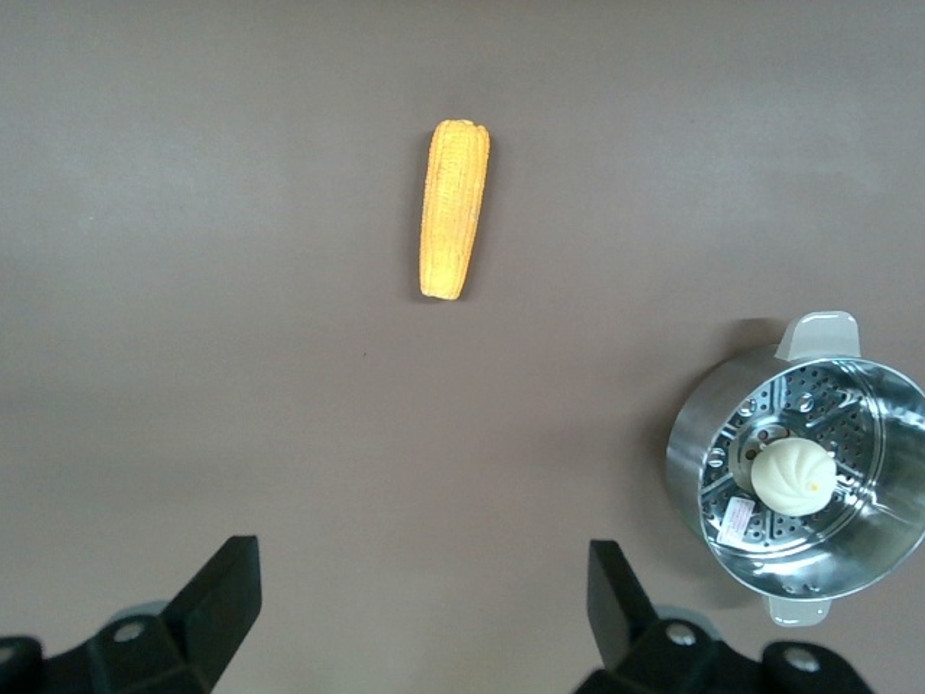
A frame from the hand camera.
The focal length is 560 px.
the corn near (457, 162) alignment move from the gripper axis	6 millimeters to the right; 181 millimeters up
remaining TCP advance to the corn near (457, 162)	333 millimeters
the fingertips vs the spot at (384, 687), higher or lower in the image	higher
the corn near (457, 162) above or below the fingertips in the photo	above
